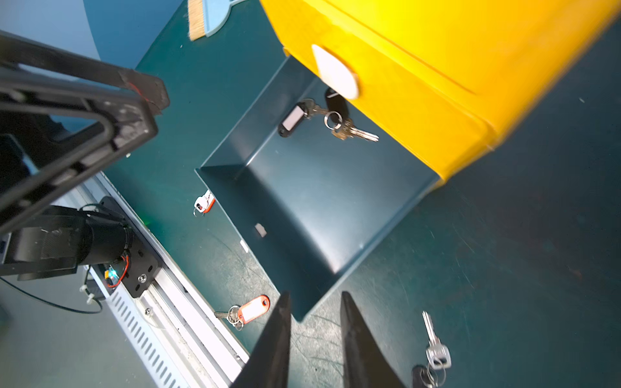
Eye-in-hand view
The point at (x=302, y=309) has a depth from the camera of 7.5 inches.
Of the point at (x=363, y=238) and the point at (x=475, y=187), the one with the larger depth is the point at (x=475, y=187).
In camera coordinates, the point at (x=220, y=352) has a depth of 12.6 inches.
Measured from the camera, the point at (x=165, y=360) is 13.3 inches away.
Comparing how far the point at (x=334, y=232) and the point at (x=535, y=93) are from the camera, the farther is the point at (x=334, y=232).
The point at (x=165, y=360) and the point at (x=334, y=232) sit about 13.3 inches from each other.
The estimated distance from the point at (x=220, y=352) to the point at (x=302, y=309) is 8.7 inches.
